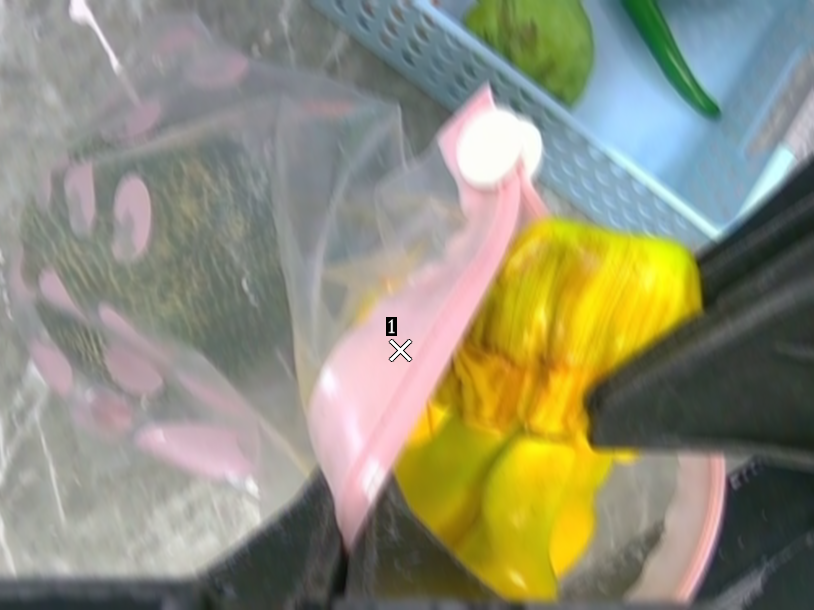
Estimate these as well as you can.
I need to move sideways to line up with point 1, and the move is 8 millimeters to the right.
